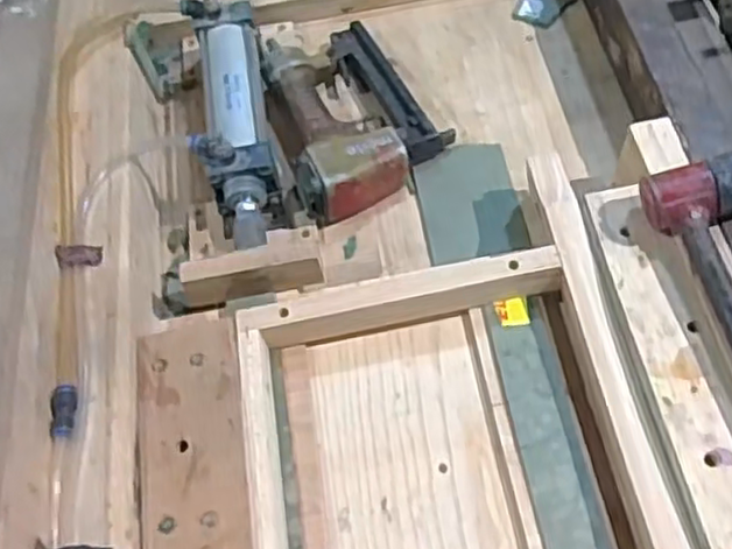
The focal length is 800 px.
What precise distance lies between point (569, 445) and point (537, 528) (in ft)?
0.221

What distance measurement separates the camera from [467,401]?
658mm

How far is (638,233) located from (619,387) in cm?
13.2

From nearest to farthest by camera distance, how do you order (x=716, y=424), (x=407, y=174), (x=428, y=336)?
1. (x=716, y=424)
2. (x=428, y=336)
3. (x=407, y=174)

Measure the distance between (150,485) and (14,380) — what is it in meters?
0.121

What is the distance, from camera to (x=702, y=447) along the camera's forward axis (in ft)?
1.839

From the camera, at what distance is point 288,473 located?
2.099 ft

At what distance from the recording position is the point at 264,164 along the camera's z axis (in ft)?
2.392

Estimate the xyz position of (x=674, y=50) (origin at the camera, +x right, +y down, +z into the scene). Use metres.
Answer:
(0.286, -0.207, 0.725)

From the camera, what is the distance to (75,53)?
2.533ft

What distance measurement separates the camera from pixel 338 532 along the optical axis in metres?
0.619

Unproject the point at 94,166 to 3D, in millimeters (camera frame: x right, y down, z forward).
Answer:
(-242, -97, 727)

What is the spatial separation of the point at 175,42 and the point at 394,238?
1.158ft

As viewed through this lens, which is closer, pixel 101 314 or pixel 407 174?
pixel 101 314

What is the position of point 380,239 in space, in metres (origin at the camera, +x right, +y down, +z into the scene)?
(0.014, -0.033, 0.763)

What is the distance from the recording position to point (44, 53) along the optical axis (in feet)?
2.346

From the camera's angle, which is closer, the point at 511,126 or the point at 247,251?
the point at 247,251

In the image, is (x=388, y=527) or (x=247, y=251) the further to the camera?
(x=247, y=251)

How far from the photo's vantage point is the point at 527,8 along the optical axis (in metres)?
0.871

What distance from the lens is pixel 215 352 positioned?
2.110 feet

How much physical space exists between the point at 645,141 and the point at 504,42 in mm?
243

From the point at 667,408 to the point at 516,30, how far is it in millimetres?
467

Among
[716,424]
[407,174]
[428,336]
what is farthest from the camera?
[407,174]
